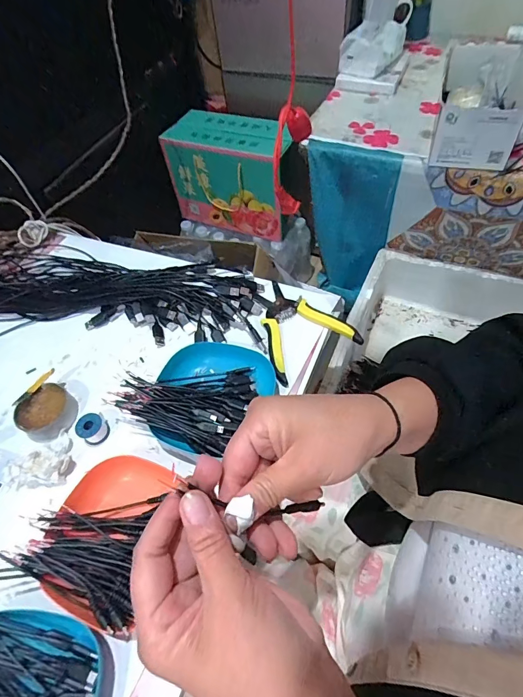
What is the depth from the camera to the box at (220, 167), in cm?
102.2
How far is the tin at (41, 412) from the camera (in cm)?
46.4
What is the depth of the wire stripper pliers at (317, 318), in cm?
50.9
